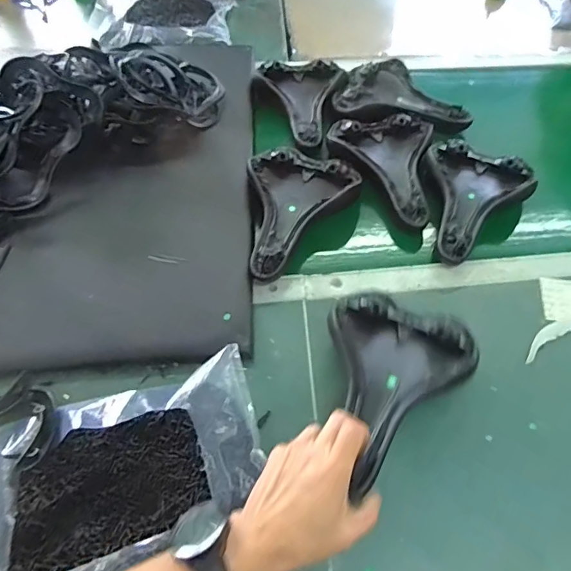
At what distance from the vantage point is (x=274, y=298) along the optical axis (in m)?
0.645

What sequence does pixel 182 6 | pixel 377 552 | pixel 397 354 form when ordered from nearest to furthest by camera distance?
pixel 377 552 < pixel 397 354 < pixel 182 6

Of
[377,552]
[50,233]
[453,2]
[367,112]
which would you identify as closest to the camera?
[377,552]

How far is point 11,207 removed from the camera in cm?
71.2

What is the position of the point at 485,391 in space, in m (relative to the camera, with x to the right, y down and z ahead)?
(0.247, 0.129, 0.562)

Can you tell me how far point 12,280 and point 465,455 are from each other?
610 millimetres

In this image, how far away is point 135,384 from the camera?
0.592 meters

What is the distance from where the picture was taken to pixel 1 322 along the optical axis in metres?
0.637

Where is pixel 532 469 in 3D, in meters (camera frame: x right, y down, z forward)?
(0.275, 0.202, 0.507)

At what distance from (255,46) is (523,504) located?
95.7 cm

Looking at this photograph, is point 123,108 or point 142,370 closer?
point 142,370

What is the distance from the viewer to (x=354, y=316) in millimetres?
581

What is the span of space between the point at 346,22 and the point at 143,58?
70.2 cm

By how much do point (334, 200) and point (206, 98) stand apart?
333 millimetres

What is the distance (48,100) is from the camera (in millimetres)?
731

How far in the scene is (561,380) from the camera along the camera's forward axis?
1.800ft

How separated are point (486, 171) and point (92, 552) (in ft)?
2.324

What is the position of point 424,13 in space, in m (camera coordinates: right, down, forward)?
(0.383, -0.748, 1.208)

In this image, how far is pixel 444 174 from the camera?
2.280 feet

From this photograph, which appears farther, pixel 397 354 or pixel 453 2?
pixel 453 2

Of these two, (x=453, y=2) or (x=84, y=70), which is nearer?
(x=84, y=70)

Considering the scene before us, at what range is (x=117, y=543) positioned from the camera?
49.0 centimetres

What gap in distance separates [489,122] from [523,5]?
0.429 meters
